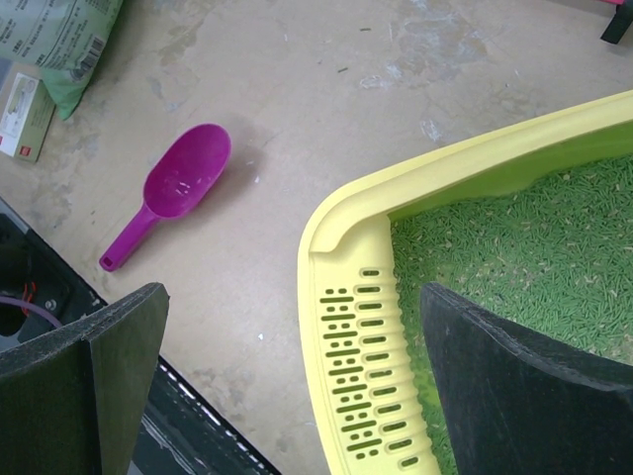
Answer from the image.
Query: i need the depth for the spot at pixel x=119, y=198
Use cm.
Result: Around 52.9 cm.
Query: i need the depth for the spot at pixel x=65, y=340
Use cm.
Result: Around 8.8 cm.
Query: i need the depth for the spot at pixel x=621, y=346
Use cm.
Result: Around 32.6 cm.
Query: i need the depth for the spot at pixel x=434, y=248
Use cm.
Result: Around 38.0 cm.
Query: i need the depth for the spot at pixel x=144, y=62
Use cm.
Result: Around 53.4 cm.
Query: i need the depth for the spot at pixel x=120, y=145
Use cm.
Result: Around 53.7 cm.
